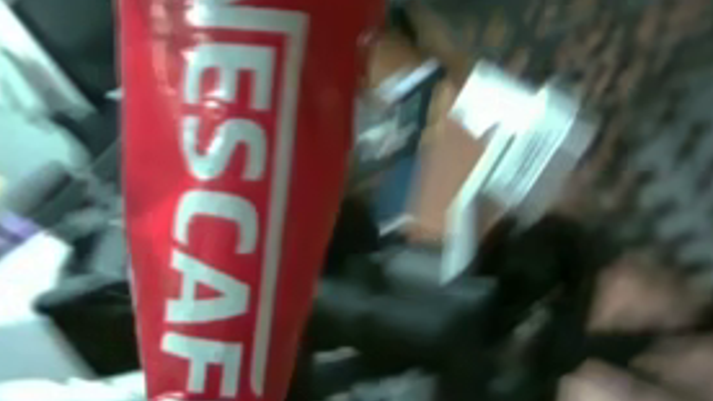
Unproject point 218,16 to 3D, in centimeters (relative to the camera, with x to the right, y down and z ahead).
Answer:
(-1.2, -1.6, 7.1)

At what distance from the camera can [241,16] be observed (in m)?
0.071

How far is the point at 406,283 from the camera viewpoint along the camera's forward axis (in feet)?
1.139

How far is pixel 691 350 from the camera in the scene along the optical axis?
1.663 ft

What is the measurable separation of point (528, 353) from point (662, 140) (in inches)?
6.24

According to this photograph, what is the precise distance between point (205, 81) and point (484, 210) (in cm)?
27.8

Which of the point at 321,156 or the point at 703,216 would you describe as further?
the point at 703,216

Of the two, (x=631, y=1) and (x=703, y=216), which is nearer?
(x=631, y=1)

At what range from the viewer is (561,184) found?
33.3cm

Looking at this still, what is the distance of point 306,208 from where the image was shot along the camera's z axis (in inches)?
3.06

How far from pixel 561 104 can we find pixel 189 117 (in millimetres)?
261

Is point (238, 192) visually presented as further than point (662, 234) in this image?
No

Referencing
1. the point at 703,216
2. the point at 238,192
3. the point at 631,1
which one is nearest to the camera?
the point at 238,192

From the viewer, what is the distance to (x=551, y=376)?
301mm

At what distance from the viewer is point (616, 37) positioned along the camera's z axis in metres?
0.373

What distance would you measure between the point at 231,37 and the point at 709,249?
0.427 m

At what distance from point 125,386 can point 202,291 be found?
0.351 metres

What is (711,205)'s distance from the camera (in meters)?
0.436

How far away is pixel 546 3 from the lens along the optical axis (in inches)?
14.33

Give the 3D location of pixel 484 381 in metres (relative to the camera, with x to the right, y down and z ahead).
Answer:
(0.043, 0.063, 0.312)

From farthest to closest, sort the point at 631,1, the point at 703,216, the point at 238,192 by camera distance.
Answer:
the point at 703,216
the point at 631,1
the point at 238,192

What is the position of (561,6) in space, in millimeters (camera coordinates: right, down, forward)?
(84, -82, 364)
